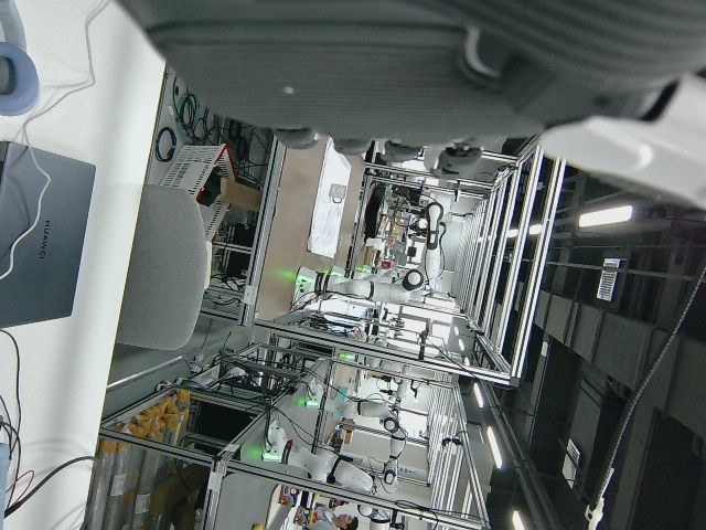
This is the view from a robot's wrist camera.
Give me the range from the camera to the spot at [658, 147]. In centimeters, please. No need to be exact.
10 centimeters.
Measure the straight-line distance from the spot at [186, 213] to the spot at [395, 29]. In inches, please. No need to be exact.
45 inches.
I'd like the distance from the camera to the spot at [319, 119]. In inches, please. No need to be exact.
5 inches.
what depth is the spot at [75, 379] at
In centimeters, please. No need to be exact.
101 centimeters.
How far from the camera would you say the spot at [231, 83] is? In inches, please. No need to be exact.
4 inches.
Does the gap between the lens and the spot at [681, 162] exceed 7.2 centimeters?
Yes.
